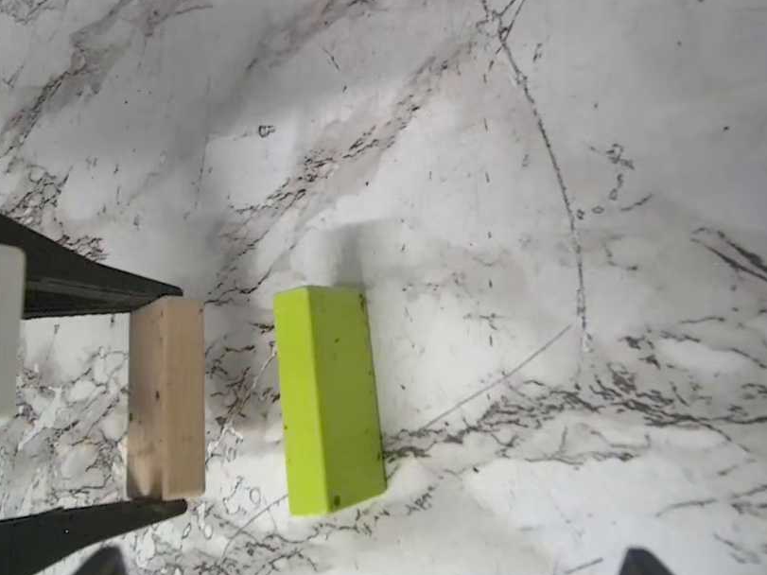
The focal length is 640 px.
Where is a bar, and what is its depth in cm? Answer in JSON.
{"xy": [329, 401], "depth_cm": 18.2}
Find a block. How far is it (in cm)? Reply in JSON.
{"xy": [166, 396], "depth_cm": 20.2}
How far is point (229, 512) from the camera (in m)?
0.236
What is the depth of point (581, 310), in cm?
16.9
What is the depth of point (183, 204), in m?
0.272
